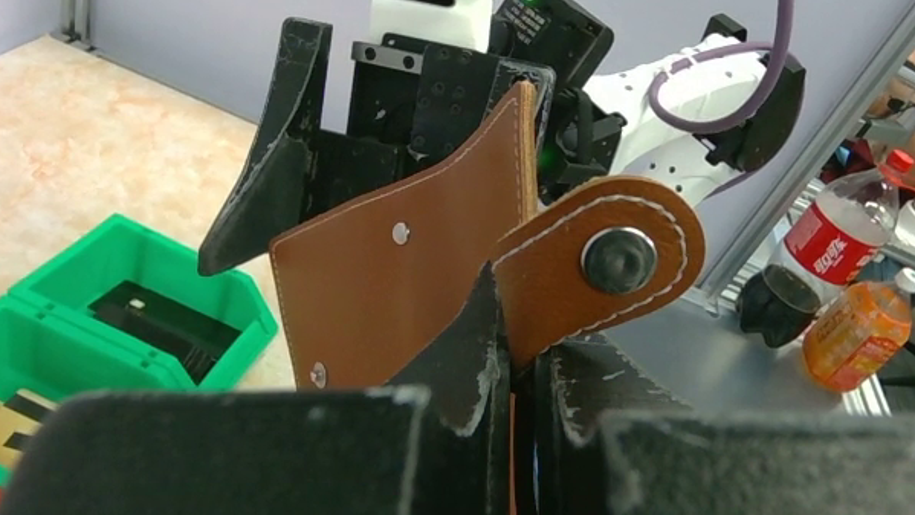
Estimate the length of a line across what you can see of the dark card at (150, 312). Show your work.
Real size ~ 12.6 cm
Opposite edges: (112, 288), (220, 358)
Apparent size = sqrt((220 - 112)**2 + (358 - 288)**2) = 129 px
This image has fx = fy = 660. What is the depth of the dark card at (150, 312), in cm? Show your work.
Distance from the camera = focal length * real size / apparent size = 660 * 12.6 / 129 = 64.5 cm
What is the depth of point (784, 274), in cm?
95.8
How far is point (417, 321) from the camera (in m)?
0.181
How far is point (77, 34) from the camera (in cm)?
95.1
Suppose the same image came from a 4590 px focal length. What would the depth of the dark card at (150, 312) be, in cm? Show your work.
Distance from the camera = focal length * real size / apparent size = 4590 * 12.6 / 129 = 448.3 cm
